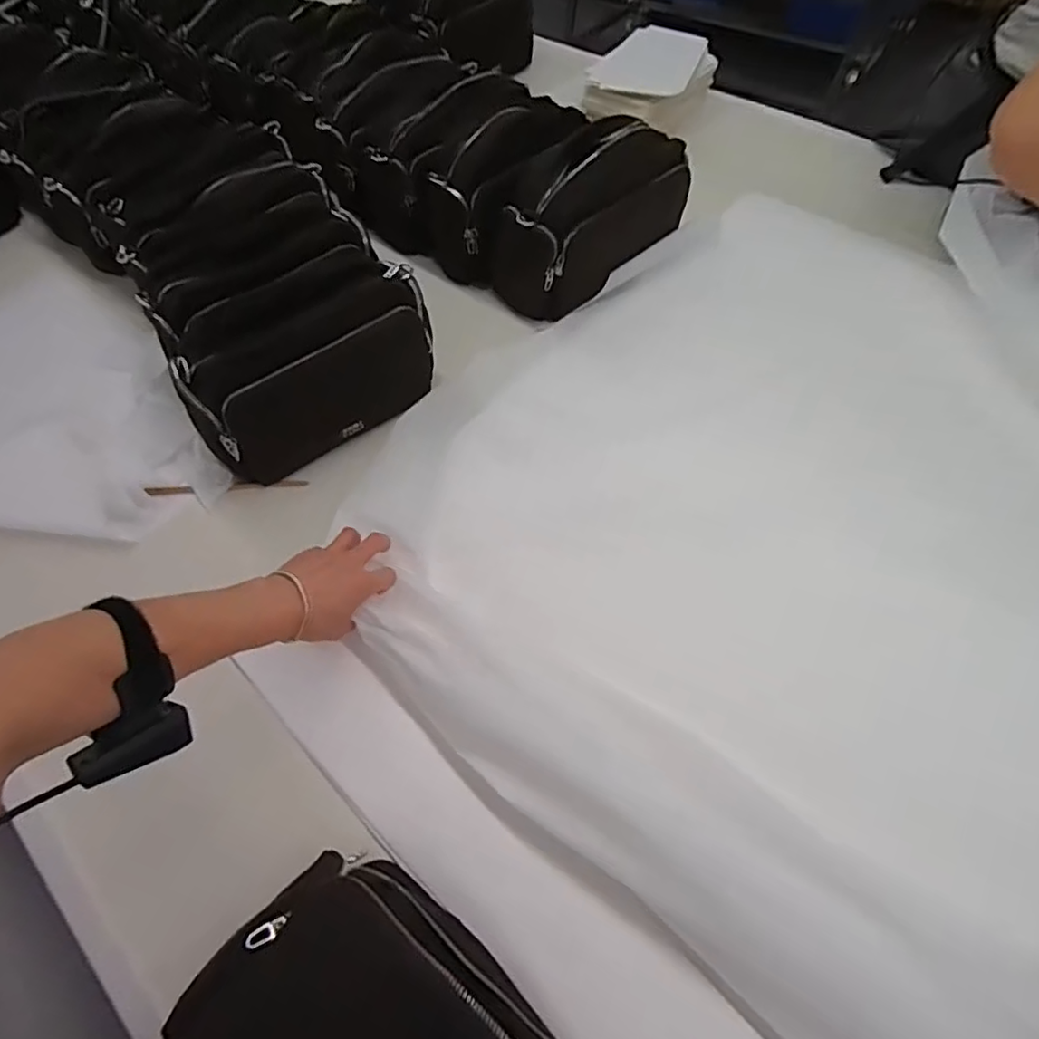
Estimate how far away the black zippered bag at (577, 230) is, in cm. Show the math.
Edges: (494, 295), (679, 139)
Real size: about 30.8 cm
Size in pixels = sqrt((679 - 494)^2 + (295 - 139)^2) = 242 px
Focal length: about 600 px
Depth = focal length * real size / size in pixels = 600 * 30.8 / 242 = 76.4 cm
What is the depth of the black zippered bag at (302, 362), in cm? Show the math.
Edges: (196, 430), (431, 329)
Real size: about 27.8 cm
Size in pixels = sqrt((431 - 196)^2 + (430 - 329)^2) = 256 px
Depth = focal length * real size / size in pixels = 600 * 27.8 / 256 = 65.2 cm
